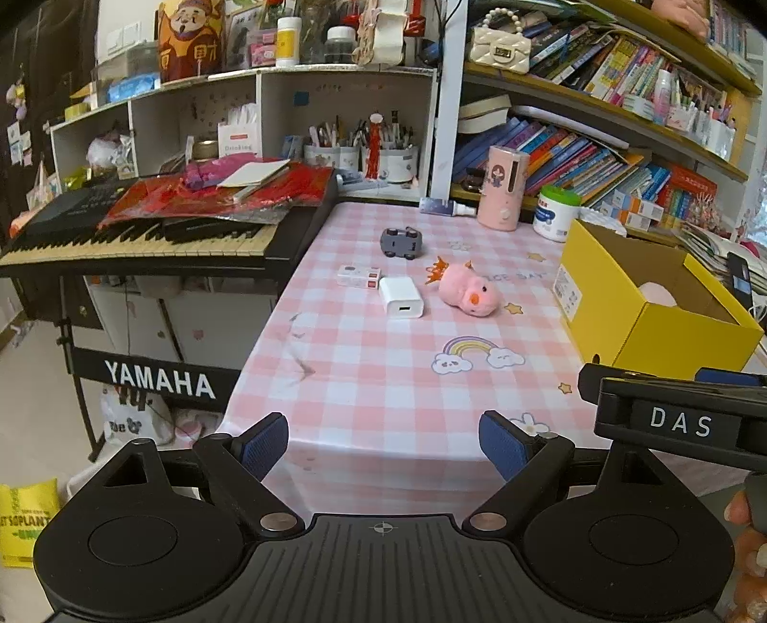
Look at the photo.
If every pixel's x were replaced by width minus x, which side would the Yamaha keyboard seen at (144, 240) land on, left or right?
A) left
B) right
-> B
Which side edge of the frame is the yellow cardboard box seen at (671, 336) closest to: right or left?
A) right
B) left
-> A
